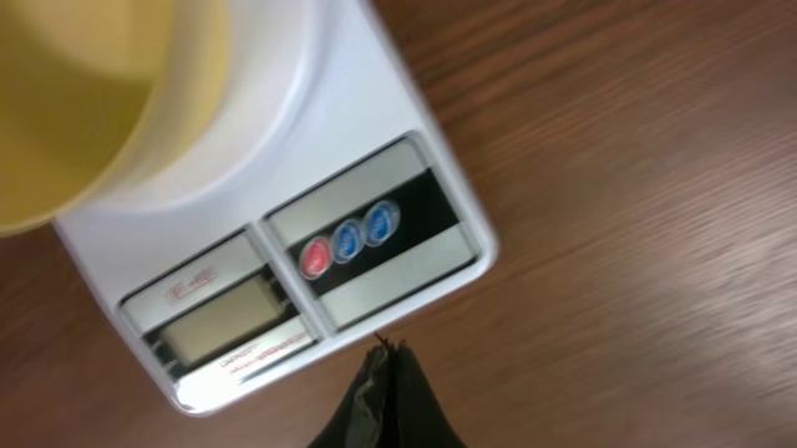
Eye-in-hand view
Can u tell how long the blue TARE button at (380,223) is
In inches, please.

Best guess, 0.7 inches.

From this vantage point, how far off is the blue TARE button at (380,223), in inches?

I'd say 6.1 inches.

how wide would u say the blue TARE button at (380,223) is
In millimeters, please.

I'd put it at 12 millimeters.

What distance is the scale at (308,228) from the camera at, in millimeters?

It's 157 millimeters away.

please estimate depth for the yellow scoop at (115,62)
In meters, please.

Roughly 0.137 meters from the viewpoint.

